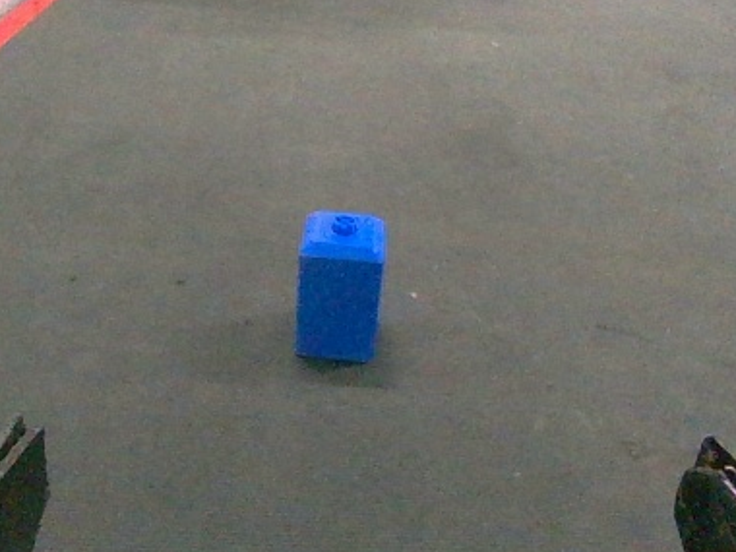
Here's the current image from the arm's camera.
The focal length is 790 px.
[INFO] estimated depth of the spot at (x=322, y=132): 741 millimeters
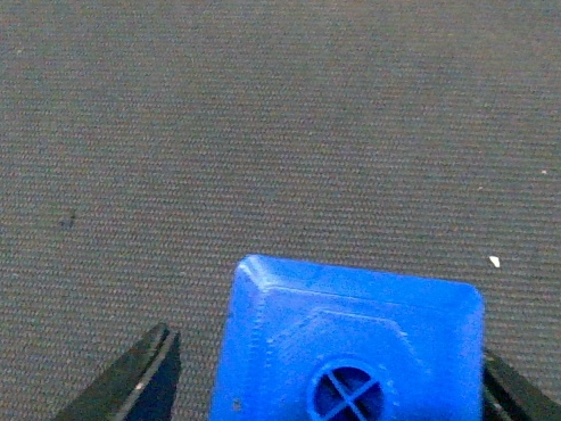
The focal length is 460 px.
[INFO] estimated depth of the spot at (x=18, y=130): 172 millimeters
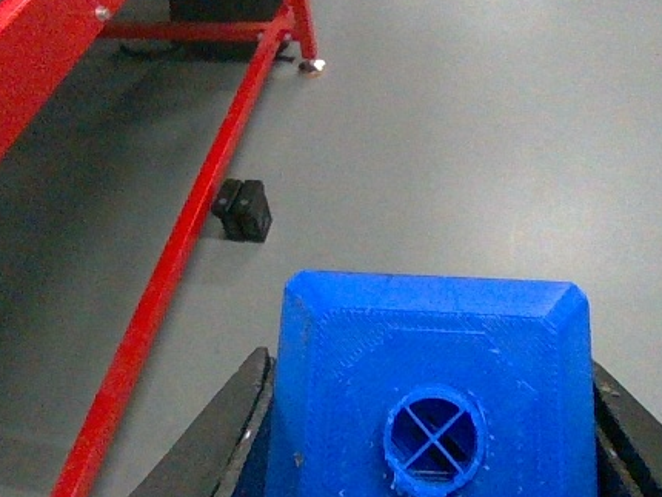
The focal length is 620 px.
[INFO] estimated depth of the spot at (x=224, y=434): 80 millimeters
